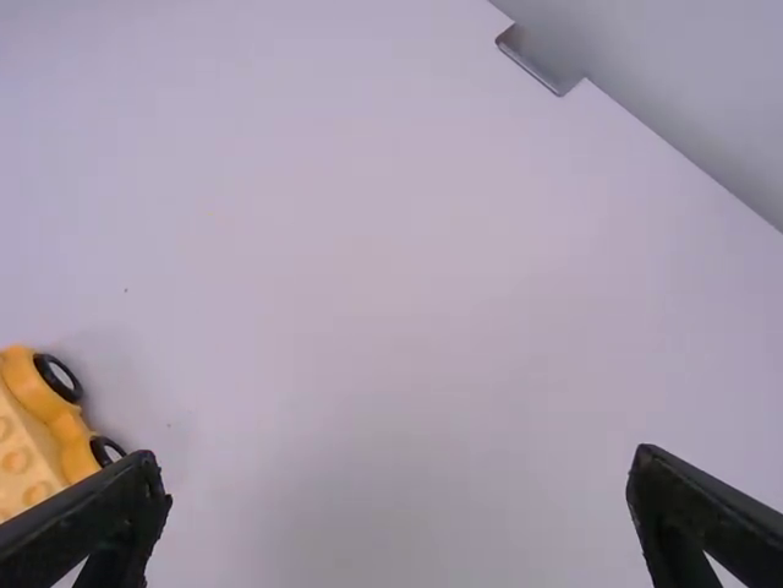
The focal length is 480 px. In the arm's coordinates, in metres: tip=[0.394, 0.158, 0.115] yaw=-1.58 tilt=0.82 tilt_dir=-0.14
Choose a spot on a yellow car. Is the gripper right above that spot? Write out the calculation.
Yellow car: pixel (37, 439)
Where the gripper would land: (355, 479)
Error right in the image ≈ -0.131 m
Error up in the image ≈ 0.016 m
Image right, in the arm's axes = (cos(yaw), sin(yaw)) = (cos(-1.58), sin(-1.58)) = (-0.009, -1.000)
Image up, in the arm's axes = (-sin(yaw), cos(yaw)) = (1.000, -0.009)
Move = error right × image right + error up × image up = -0.131 × (-0.009, -1.000) + 0.016 × (1.000, -0.009) = (0.017, 0.131) m
Target = tip + move = (0.394, 0.158) + (0.017, 0.131) = (0.411, 0.289) m
Length of the move = √(0.017² + 0.131²) = 0.132 m
Lined up (within 0.02 m)? 0.132 ≥ 0.02, so no
